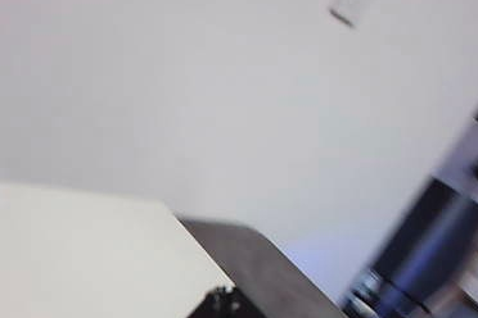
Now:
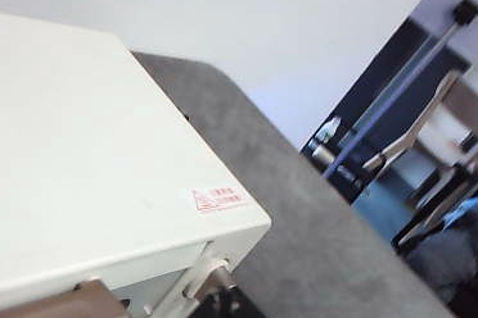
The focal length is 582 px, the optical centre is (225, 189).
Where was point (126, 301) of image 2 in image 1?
out of view
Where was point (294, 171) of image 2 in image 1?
out of view
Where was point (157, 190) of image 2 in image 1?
hidden
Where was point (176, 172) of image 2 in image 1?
hidden
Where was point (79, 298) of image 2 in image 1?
out of view
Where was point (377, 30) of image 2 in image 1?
[398, 188]
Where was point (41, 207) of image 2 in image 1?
out of view
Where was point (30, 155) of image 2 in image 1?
[100, 291]
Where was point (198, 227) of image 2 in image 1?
out of view
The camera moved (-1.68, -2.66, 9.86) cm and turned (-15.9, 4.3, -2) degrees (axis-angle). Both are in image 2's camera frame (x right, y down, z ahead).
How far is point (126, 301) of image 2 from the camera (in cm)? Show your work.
Match in image 1: out of view, so can't triangulate
Depth by eye ≈ 33.0 cm
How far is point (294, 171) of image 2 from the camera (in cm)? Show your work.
Match in image 1: out of view, so can't triangulate
Depth by eye ≈ 92.7 cm
